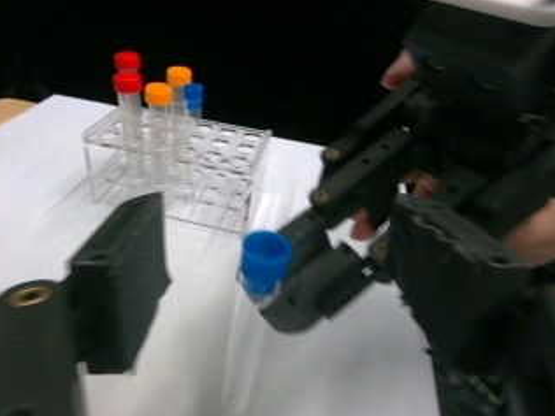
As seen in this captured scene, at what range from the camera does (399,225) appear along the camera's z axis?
0.308ft

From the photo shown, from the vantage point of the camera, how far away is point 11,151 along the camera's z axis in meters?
0.403

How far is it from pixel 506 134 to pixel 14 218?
367 millimetres

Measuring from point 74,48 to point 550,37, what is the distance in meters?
1.308

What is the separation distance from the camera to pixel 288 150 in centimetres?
49.5

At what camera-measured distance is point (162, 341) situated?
25.3 cm

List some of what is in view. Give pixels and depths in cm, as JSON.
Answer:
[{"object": "blue-capped tube", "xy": [264, 257], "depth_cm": 13.9}]

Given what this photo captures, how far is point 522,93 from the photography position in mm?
128

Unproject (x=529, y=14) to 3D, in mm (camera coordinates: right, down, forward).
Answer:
(70, -54, 113)

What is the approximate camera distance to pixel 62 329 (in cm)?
6.0

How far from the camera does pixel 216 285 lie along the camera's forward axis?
300 millimetres

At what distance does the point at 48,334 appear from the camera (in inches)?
2.29

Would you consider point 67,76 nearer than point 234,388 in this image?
No

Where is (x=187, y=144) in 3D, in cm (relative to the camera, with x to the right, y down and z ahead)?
(-8.0, -5.6, 33.1)

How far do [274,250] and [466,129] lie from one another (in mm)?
88

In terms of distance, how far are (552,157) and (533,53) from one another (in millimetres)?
38

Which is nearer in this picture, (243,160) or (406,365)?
(406,365)

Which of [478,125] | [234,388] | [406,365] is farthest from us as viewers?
[406,365]
